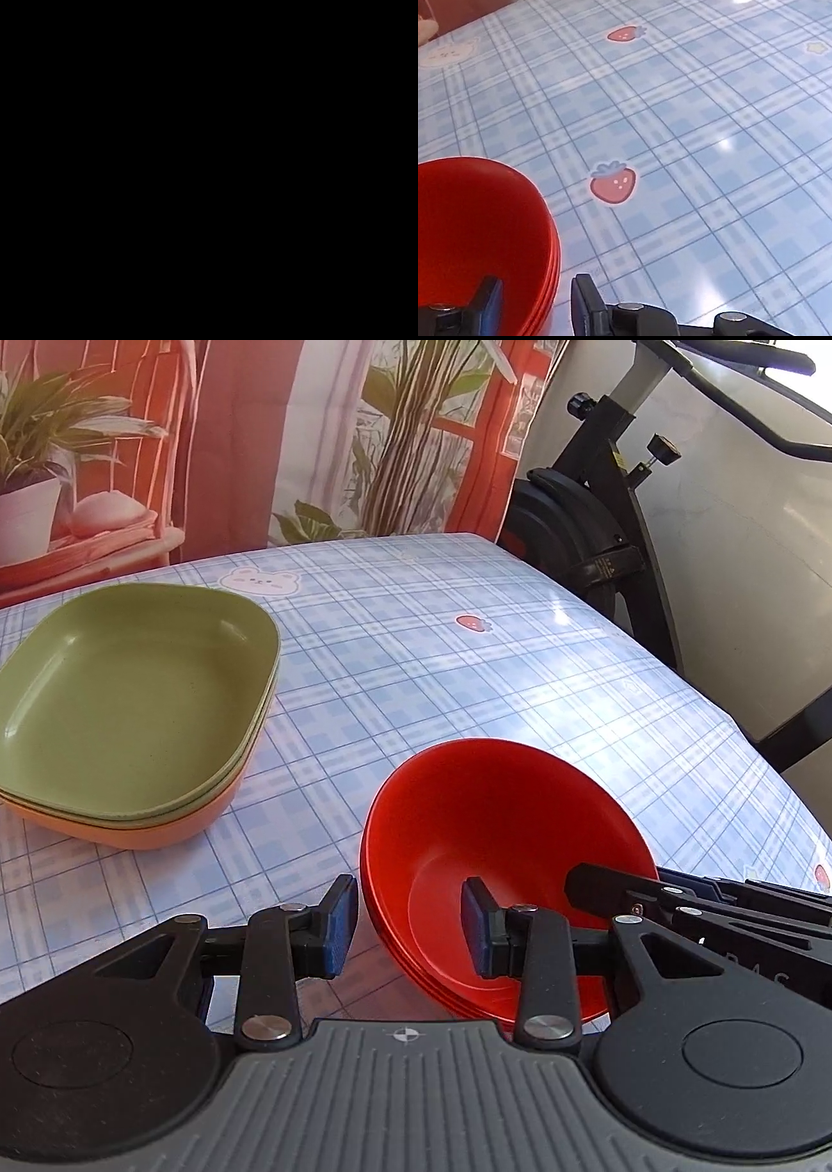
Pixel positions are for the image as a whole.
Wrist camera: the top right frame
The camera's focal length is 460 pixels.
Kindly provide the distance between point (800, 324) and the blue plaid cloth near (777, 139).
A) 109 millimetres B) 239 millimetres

A)

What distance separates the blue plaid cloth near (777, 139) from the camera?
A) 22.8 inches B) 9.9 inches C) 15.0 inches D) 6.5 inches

B)

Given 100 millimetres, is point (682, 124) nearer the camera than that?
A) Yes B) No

B)

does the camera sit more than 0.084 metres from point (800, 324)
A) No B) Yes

B)

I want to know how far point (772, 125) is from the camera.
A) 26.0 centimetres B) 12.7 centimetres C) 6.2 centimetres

A)

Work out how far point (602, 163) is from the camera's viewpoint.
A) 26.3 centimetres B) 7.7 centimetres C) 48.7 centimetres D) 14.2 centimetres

A)

